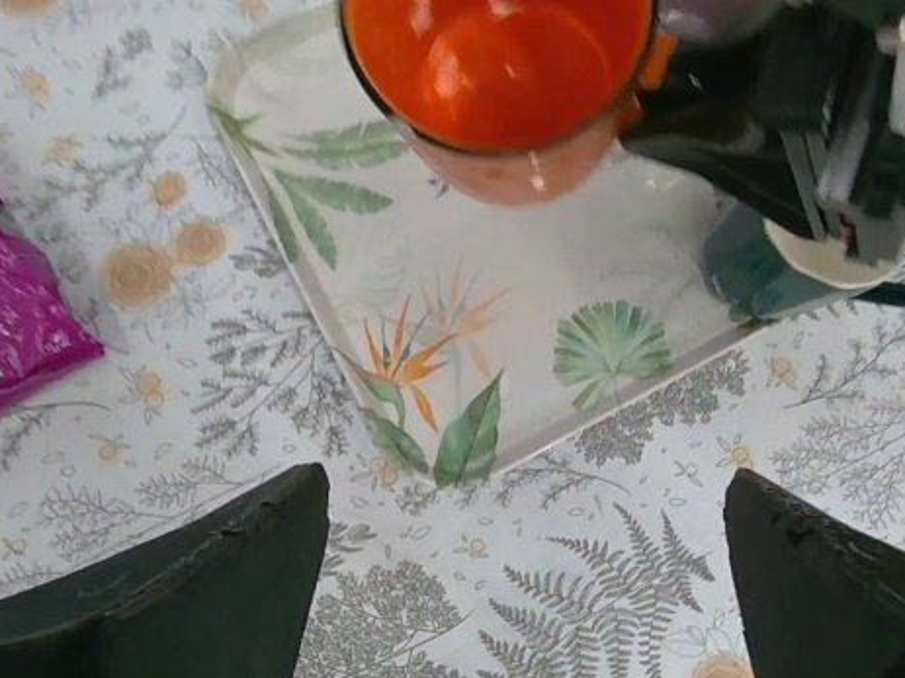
How far in front of the tool tip does the leaf-print tray @ <485, 327> sit along the tool axis, ignoring sideways offset?
A. 61.1 centimeters
B. 23.2 centimeters
C. 37.6 centimeters
-> B
Measure the sideways offset of the orange mug @ <503, 34> from the jaws. In centimetres, please.
-> Left: 1.0 centimeters
Operator check: the teal mug @ <769, 272> left or right of TCP?
A. right
B. left
-> A
find the forward offset of the teal mug @ <769, 272> from the fingertips along the tool axis
A. 20.0 centimeters
B. 9.6 centimeters
C. 41.8 centimeters
-> A
Report the distance the orange mug @ <503, 34> lies ahead of the fingertips along the gripper's heading.
A. 14.3 centimeters
B. 10.2 centimeters
C. 20.1 centimeters
-> C
